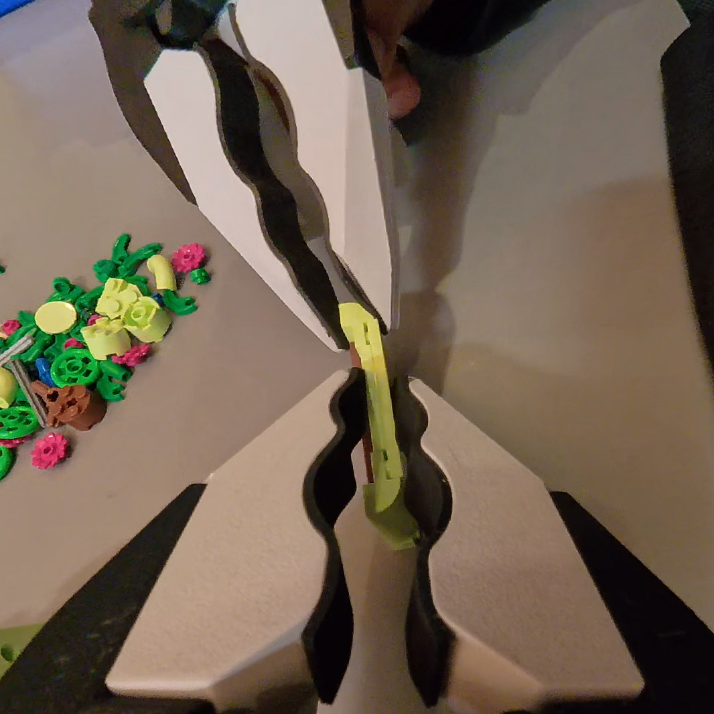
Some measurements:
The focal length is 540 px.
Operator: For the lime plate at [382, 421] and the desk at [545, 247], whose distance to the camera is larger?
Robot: desk
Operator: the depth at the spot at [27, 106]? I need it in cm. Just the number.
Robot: 36.4
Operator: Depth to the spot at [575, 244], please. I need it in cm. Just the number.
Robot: 19.8
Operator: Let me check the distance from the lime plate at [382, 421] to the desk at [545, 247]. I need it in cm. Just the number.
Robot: 10.5
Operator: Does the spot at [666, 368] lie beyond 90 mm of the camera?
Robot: Yes
